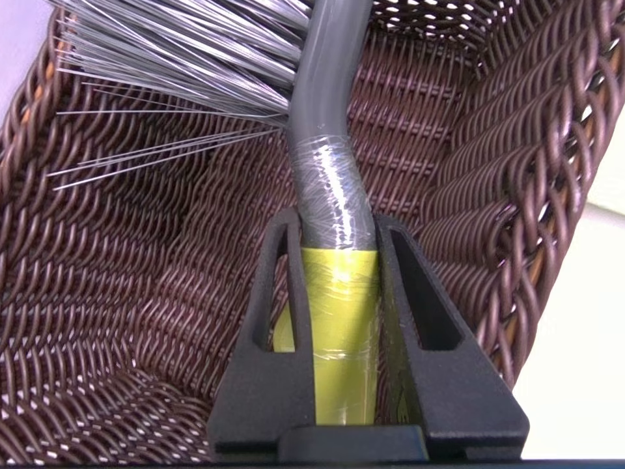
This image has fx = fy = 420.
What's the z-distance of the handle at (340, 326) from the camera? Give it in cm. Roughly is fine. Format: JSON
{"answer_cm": 11}

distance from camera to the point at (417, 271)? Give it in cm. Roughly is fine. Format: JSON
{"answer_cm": 11}

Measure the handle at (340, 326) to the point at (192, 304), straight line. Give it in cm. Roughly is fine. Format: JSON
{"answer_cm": 15}

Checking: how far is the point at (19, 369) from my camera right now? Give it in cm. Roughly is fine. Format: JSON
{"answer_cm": 20}

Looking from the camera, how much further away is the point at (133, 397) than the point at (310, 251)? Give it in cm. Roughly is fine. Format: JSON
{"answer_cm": 11}

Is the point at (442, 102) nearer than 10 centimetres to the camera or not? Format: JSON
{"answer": false}

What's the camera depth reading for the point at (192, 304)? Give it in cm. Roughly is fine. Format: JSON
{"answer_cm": 25}

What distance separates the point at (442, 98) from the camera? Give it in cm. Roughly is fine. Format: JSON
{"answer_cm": 23}

